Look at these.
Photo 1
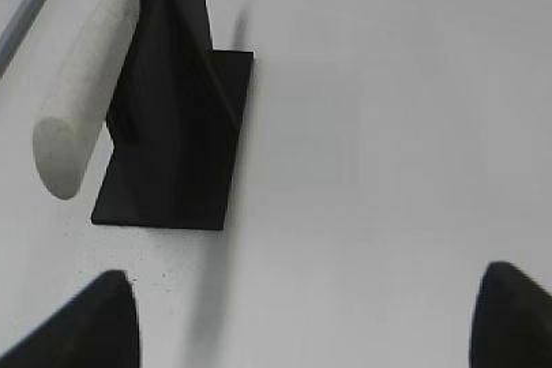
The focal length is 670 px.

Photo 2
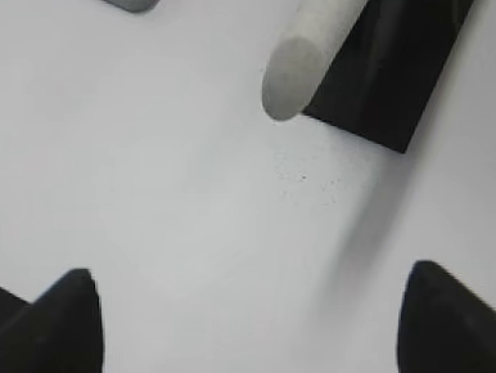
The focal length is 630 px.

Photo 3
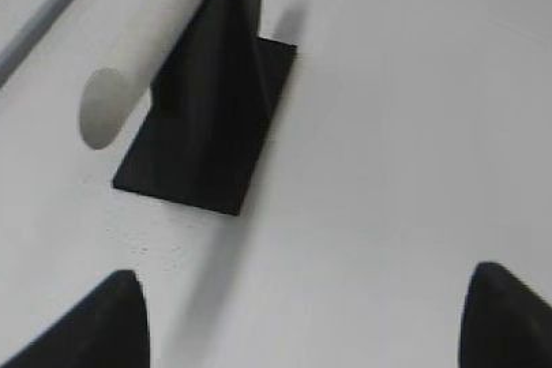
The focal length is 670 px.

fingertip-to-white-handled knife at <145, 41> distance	181mm
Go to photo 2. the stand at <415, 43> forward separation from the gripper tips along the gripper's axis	261mm
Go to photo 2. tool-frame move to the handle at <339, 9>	right: 32mm, up: 39mm and forward: 116mm
